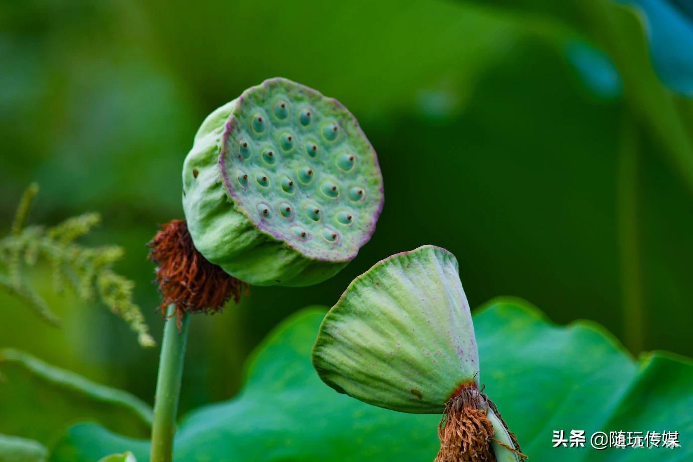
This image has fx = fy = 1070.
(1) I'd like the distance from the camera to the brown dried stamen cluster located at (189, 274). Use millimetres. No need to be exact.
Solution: Looks like 469 millimeters.
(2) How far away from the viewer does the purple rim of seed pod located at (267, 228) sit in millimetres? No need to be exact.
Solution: Estimated at 438 millimeters.
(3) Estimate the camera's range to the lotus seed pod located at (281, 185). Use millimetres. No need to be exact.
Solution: That's 462 millimeters.
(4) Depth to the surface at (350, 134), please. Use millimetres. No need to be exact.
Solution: Close to 476 millimeters.
